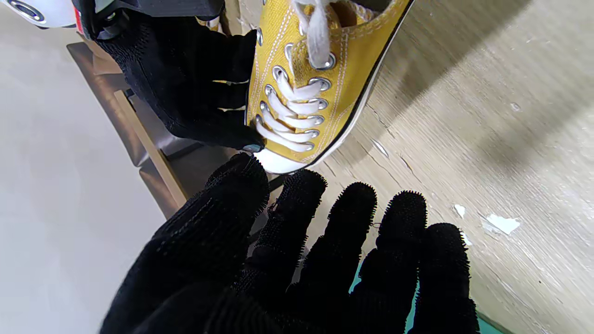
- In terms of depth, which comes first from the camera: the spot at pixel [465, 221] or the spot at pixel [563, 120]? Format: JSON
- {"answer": "spot at pixel [563, 120]"}
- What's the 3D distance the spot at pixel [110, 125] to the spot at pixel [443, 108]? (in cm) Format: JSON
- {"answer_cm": 68.9}
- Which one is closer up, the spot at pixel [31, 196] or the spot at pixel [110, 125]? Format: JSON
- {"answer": "spot at pixel [31, 196]"}
